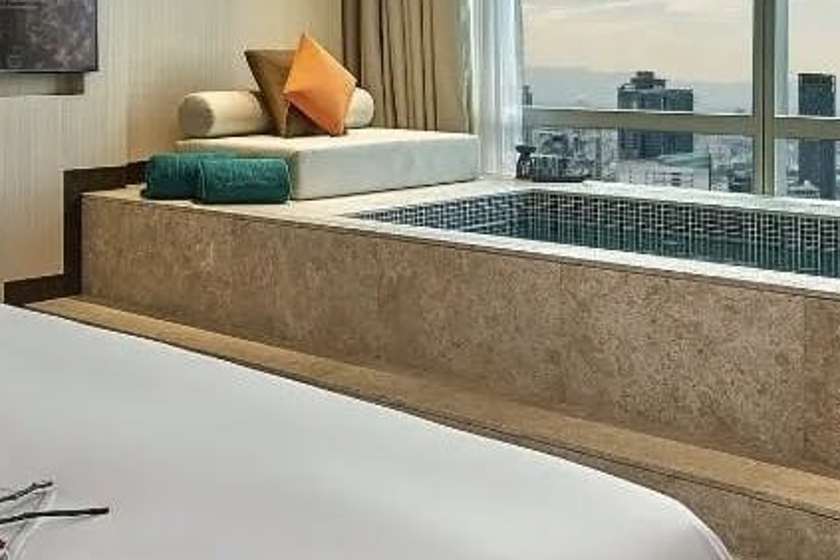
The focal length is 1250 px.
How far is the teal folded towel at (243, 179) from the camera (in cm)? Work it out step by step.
Opposite edges: (196, 178), (291, 182)
Real size: about 34.6 cm
Apparent size = sqrt((291 - 196)^2 + (182 - 178)^2) = 95 px
Depth = focal length * real size / apparent size = 1250 * 34.6 / 95 = 455.3 cm
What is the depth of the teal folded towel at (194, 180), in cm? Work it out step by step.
Opposite edges: (143, 173), (230, 179)
Real size: about 33.0 cm
Apparent size = sqrt((230 - 143)^2 + (179 - 173)^2) = 87 px
Depth = focal length * real size / apparent size = 1250 * 33.0 / 87 = 474.1 cm
